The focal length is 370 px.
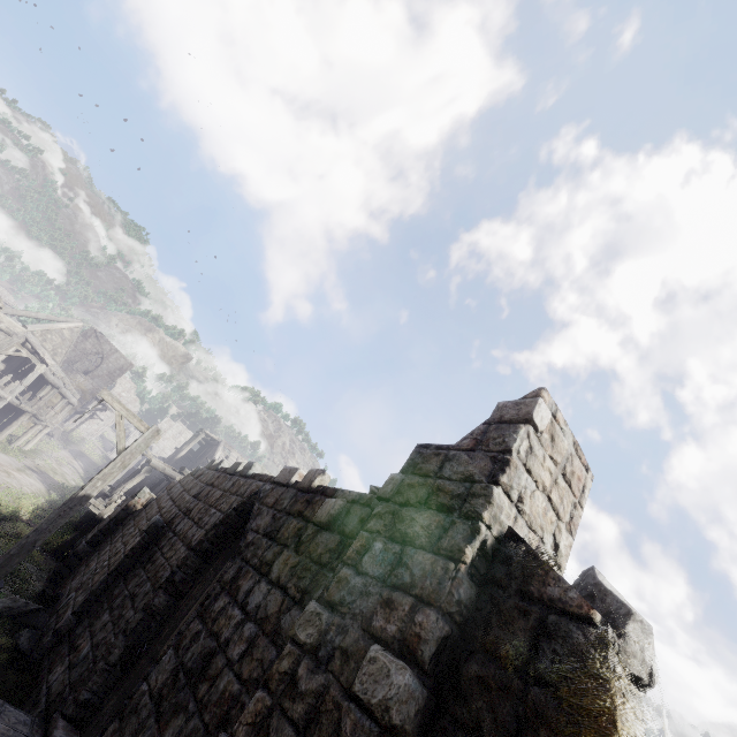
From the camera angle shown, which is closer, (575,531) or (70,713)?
(575,531)

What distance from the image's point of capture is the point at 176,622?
19.8 ft

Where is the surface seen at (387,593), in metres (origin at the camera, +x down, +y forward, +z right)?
(1.80, 2.94, 0.15)

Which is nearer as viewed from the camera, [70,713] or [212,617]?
[212,617]

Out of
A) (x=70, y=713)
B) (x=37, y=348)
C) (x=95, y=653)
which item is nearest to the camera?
(x=70, y=713)

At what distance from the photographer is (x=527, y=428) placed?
347cm

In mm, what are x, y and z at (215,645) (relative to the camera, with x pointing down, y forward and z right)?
(3279, 4363, -1807)

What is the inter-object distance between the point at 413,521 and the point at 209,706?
2.82 metres

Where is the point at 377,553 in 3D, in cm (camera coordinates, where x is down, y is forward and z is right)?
(169, 337, 8)

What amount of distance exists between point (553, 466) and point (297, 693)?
2.89 m

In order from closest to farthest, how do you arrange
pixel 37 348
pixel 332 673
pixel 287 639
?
1. pixel 332 673
2. pixel 287 639
3. pixel 37 348

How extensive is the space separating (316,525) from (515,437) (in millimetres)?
2892

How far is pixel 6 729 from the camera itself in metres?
5.13

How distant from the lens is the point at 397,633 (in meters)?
2.62

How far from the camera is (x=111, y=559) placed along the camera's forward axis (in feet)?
30.1

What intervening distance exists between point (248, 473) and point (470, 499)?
6.03 metres

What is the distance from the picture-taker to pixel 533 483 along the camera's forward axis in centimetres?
339

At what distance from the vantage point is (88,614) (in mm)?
7801

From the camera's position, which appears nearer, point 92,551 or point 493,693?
point 493,693

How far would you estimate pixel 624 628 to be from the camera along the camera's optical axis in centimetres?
226

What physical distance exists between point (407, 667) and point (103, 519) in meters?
17.1

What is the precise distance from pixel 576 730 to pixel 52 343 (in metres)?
34.4

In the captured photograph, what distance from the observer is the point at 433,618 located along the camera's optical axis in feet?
8.39
